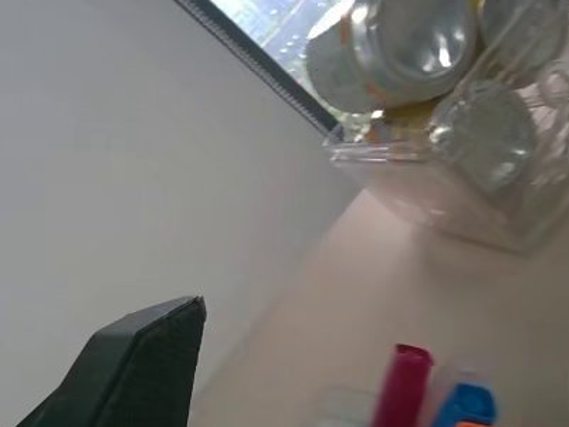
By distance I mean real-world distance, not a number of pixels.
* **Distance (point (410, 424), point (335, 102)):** 20cm
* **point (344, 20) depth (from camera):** 26cm
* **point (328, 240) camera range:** 52cm
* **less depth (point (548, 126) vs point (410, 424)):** point (410, 424)
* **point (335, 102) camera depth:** 29cm
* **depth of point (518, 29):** 24cm
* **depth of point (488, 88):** 24cm
